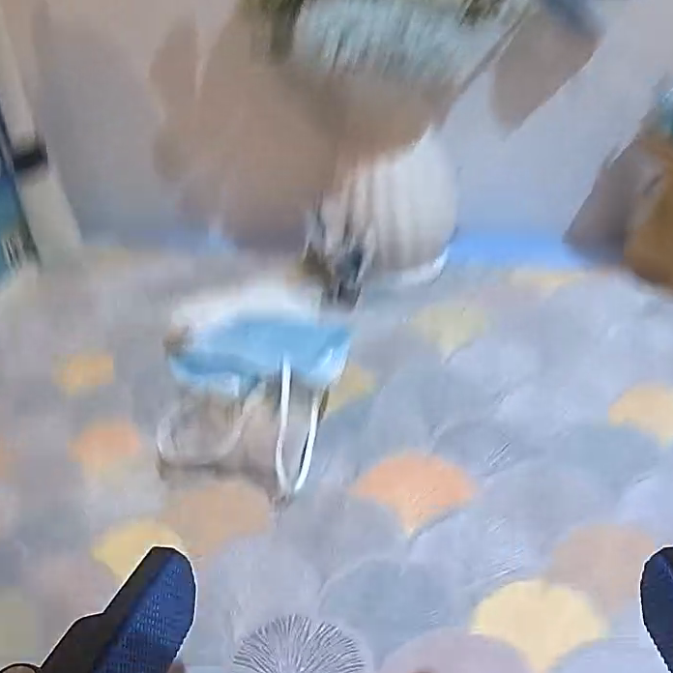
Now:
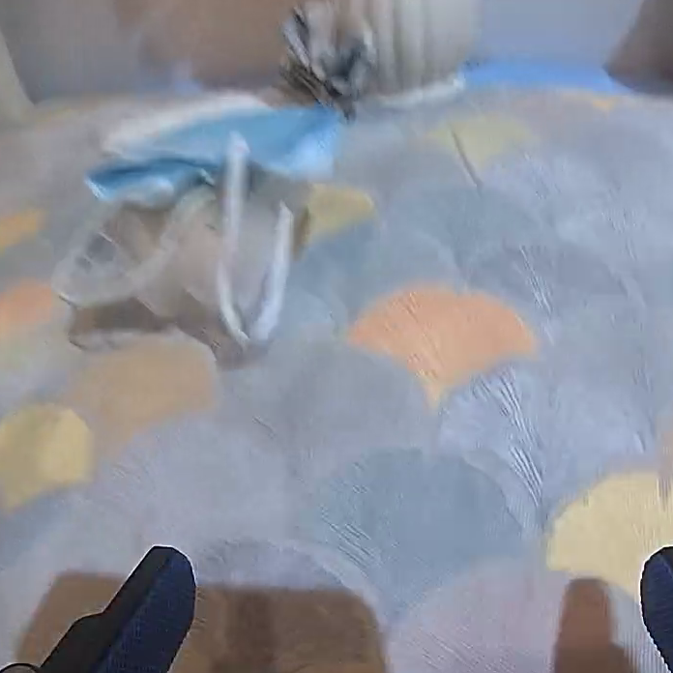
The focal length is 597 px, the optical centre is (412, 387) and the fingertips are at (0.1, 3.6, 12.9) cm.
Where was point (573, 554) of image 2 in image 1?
[488, 629]
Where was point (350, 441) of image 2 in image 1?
[355, 557]
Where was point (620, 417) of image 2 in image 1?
[526, 542]
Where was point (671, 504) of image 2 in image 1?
[549, 602]
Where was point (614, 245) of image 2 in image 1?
[540, 416]
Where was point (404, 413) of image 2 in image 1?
[390, 538]
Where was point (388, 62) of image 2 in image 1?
[384, 251]
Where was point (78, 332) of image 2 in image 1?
[162, 470]
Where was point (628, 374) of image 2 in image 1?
[535, 513]
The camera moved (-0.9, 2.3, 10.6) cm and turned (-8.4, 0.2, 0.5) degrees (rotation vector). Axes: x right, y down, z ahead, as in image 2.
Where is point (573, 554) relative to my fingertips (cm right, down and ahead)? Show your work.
In image 1: (488, 629)
Lens distortion: large, but it mostly cancels out here
Corrected for the turn = (488, 629) rotated by (8.4, -0.2, -0.5) degrees = (484, 531)
Disparity in x = 484 − 573 = -89 px
Pixels from centre = 484 − 412 = 72 px
Depth = (focal length × move right − pixels from centre × move ahead) ÷ disparity = (597 × (-0.9) − 72 × 10.6) ÷ (-89) = (-537.3 − 763.2) ÷ (-89) = -1300.5 ÷ (-89) = 14.6 cm
Right of the camera ≈ 4.2 cm
Down from the camera ≈ 4.3 cm
From the fingertips = (right, down, depth) − fingertips = (4.2, 4.3, 14.6) − (0.1, 3.6, 12.9) = (4.1, 0.7, 1.7) cm
Between the fingers? maybe
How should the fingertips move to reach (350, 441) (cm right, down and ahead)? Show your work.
In image 1: (355, 557)
Lens distortion: too large to triangulate
Estimated depth ≈ 16.5 cm
Right of the camera = (x − centre x) × depth ÷ focal length = (350 − 412) × 16.5 ÷ 597 = -1.7 cm
Down from the camera = (y − centre y) × depth ÷ focal length = (441 − 387) × 16.5 ÷ 597 = 1.5 cm
From the fingertips = (right, down, depth) − fingertips = (-1.7, 1.5, 16.5) − (0.1, 3.6, 12.9) = (-1.8, -2.1, 3.6) cm
Between the fingers? no
